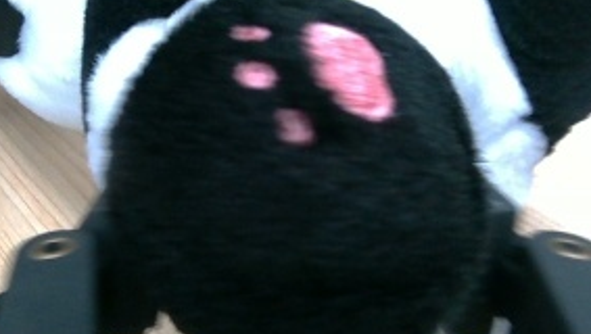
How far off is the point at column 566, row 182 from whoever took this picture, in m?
Judging by eye, the point at column 566, row 182 is 0.197 meters from the camera.
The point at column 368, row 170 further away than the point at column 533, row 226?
No.
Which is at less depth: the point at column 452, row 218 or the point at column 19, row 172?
Weighing the point at column 452, row 218 against the point at column 19, row 172 for camera distance, the nearer is the point at column 452, row 218.
